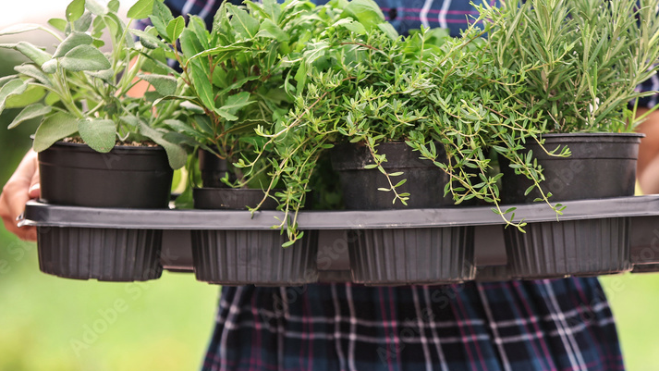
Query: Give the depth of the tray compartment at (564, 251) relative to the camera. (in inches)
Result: 33.7 inches
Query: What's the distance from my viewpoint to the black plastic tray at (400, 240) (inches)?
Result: 33.8 inches
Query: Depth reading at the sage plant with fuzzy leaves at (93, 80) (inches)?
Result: 35.3 inches
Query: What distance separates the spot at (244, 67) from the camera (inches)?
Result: 34.3 inches
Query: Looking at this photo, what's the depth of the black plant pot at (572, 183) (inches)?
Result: 33.6 inches
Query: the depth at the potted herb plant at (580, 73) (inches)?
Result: 33.5 inches
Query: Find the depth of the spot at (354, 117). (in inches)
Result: 32.6 inches
